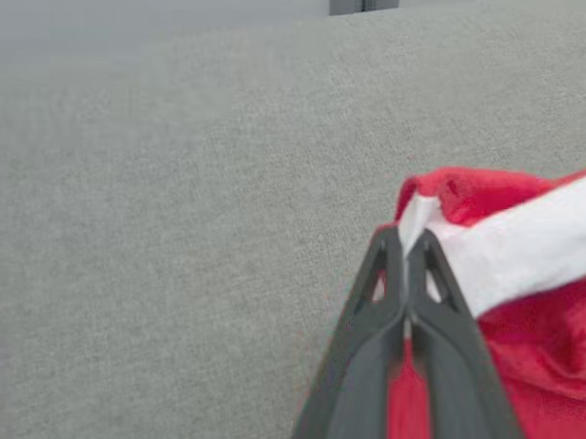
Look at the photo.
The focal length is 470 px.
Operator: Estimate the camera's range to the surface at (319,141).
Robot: 29.6 cm.
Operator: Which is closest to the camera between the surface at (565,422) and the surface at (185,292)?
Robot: The surface at (565,422).
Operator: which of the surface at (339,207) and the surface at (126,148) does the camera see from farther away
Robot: The surface at (126,148).
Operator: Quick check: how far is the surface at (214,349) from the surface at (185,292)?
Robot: 3.3 cm.
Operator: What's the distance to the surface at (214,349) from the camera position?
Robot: 23.1 cm.
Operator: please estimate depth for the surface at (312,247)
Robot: 25.3 cm.
